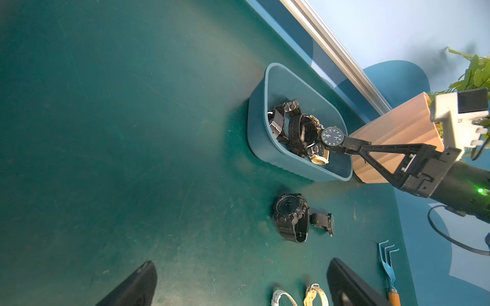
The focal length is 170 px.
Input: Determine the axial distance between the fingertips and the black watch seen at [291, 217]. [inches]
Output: 5.0 in
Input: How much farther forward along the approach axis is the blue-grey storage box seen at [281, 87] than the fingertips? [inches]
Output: 11.4 in
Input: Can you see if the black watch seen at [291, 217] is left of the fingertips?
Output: no
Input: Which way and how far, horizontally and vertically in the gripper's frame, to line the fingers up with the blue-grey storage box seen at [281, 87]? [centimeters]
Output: right by 7.5 cm / up by 5.6 cm
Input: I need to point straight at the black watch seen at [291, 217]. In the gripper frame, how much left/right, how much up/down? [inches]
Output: right by 2.8 in / down by 3.8 in
